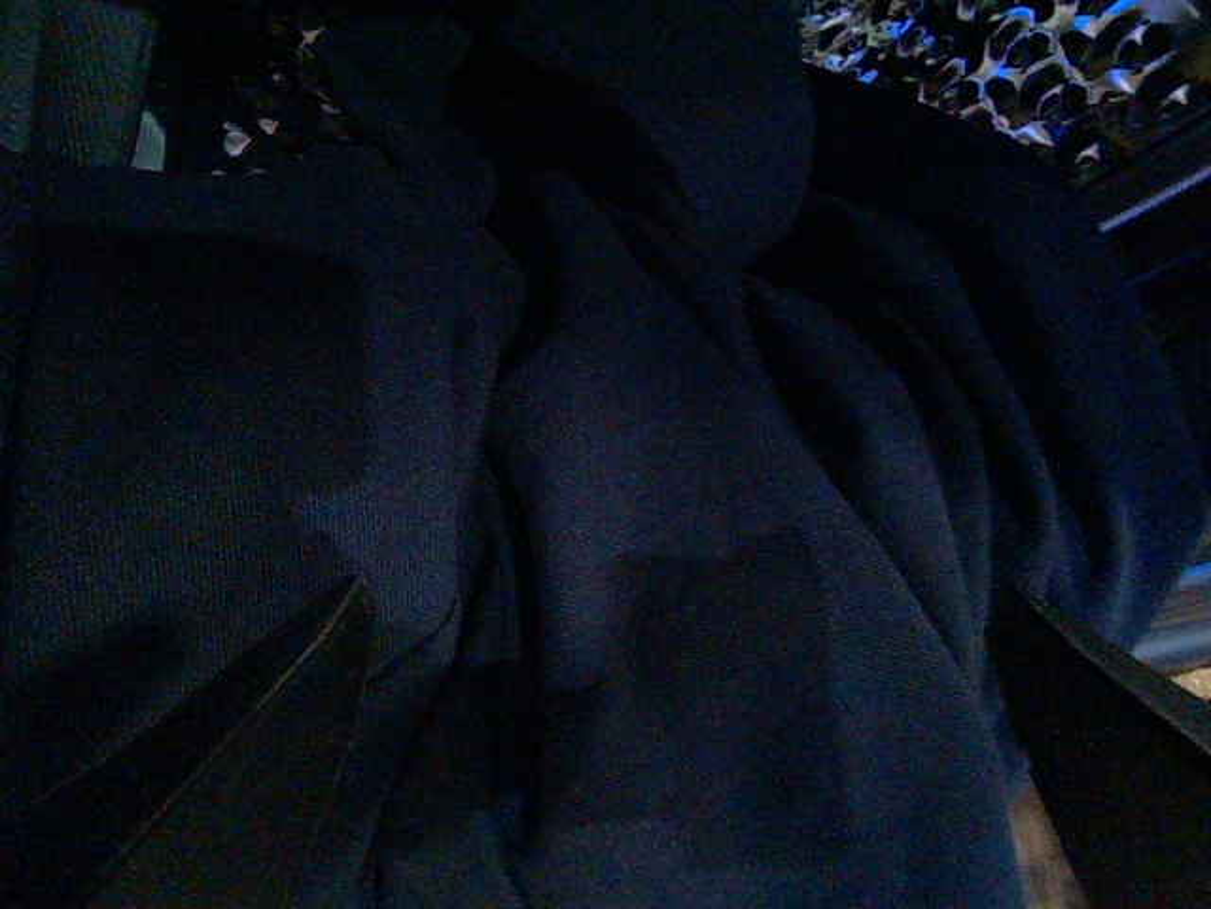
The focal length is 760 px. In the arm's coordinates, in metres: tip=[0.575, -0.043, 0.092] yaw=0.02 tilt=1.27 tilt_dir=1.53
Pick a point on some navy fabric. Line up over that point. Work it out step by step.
Navy fabric: at (663, 570)
Where the gripper would land: (629, 703)
Error right in the image ≈ 0.005 m
Error up in the image ≈ 0.022 m
Image right, in the arm's axes = (cos(yaw), sin(yaw)) = (cos(0.02), sin(0.02)) = (1.000, 0.020)
Image up, in the arm's axes = (-sin(yaw), cos(yaw)) = (-0.020, 1.000)
Move = error right · image right + error up · image up = 0.005 · (1.000, 0.020) + 0.022 · (-0.020, 1.000) = (0.005, 0.022) m
Target = tip + move = (0.575, -0.043) + (0.005, 0.022) = (0.580, -0.021) m
Distance to move = √(0.005² + 0.022²) = 0.023 m
Lined up already (within 0.02 m)? 0.023 ≥ 0.02, so no
